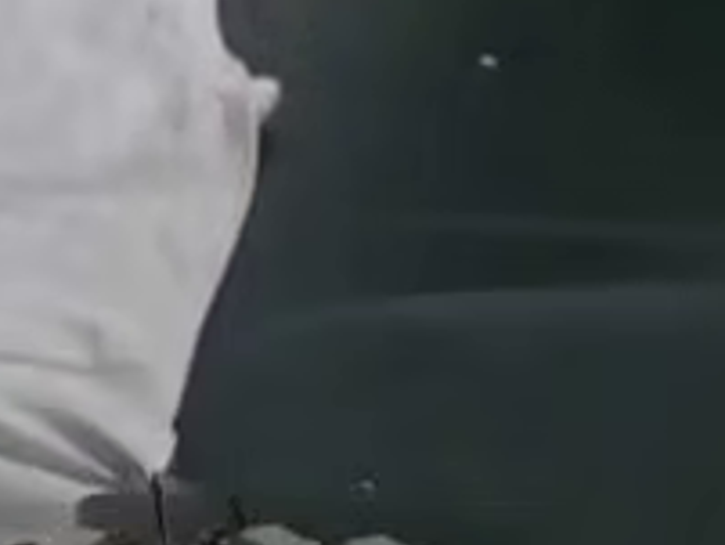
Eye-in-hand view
1. Determine whether the point at (308, 312) is located at a distance greater than 20 cm from the camera. True or false?
true
2. Determine whether the point at (521, 236) is located at a distance greater than 100 cm from the camera. True or false?
false
3. Determine whether the point at (586, 535) is located at a distance greater than 60 cm from the camera. True or false?
false
